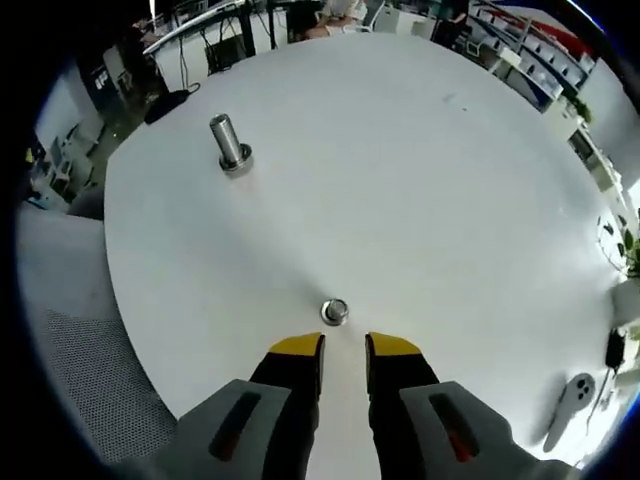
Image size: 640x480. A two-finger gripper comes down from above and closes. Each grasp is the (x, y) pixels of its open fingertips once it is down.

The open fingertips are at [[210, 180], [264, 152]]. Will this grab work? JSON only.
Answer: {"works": false, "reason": "misses"}

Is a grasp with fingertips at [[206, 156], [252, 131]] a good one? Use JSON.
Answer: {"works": true}

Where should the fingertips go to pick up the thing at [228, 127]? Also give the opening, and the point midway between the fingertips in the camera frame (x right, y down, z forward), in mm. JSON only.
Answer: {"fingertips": [[208, 146], [250, 141]], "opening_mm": 48, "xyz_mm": [-100, -91, 165]}

